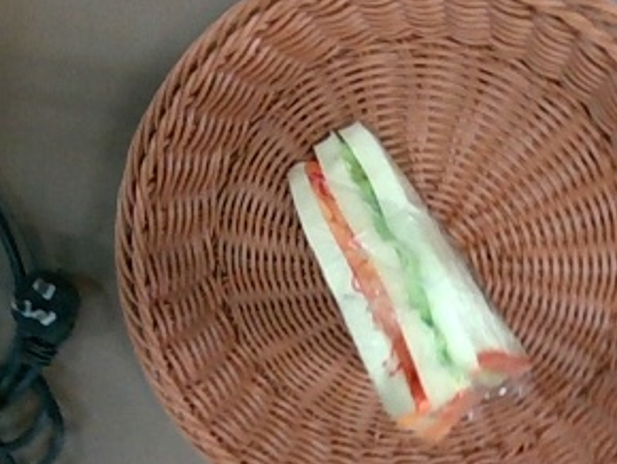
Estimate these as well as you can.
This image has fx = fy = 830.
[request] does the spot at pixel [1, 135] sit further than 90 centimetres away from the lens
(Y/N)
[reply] N
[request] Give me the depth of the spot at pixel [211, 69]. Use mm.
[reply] ~387 millimetres
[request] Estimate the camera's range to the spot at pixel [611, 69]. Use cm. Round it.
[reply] ~36 centimetres
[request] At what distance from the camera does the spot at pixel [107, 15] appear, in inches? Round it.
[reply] ~18 inches
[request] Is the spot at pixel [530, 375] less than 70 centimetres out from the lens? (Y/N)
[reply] Y
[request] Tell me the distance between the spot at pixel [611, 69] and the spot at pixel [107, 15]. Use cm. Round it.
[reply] ~25 centimetres
